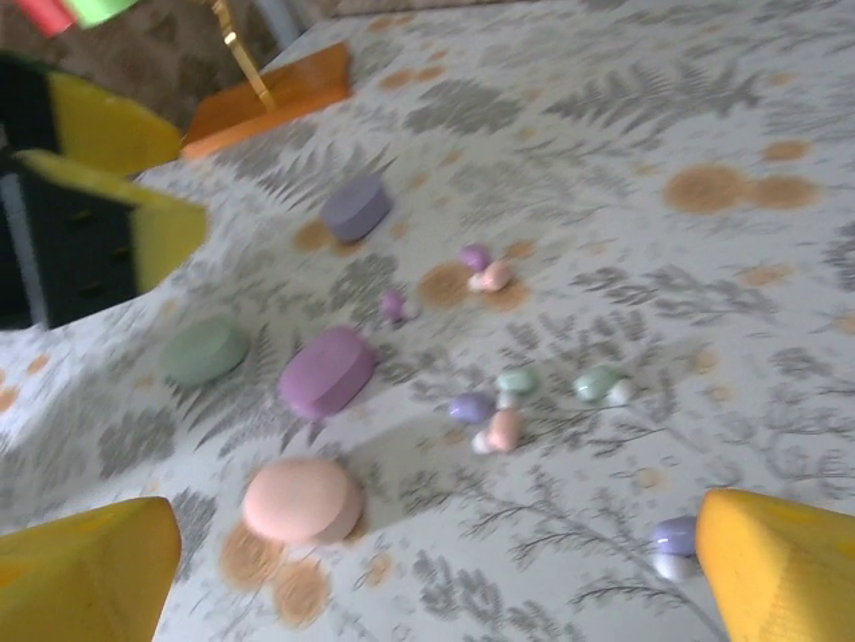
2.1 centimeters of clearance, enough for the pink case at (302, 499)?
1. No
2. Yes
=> 1
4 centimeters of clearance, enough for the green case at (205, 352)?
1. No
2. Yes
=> 1
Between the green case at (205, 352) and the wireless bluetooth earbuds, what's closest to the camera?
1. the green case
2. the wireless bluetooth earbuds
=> 2
